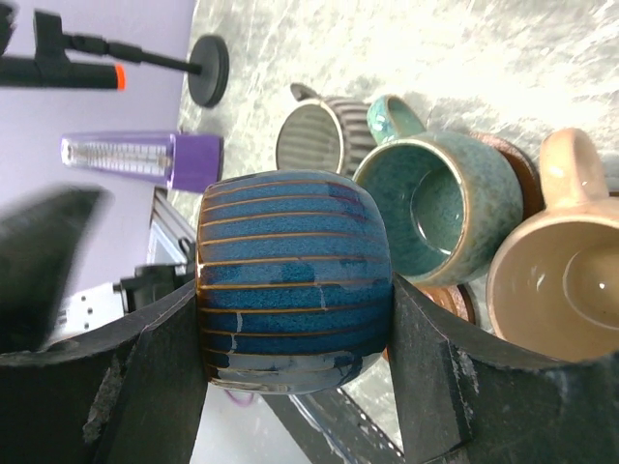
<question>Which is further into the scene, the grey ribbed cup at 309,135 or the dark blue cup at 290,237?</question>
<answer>grey ribbed cup</answer>
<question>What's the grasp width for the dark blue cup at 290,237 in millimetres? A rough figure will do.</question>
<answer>62</answer>
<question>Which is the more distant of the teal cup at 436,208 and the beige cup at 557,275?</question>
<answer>teal cup</answer>
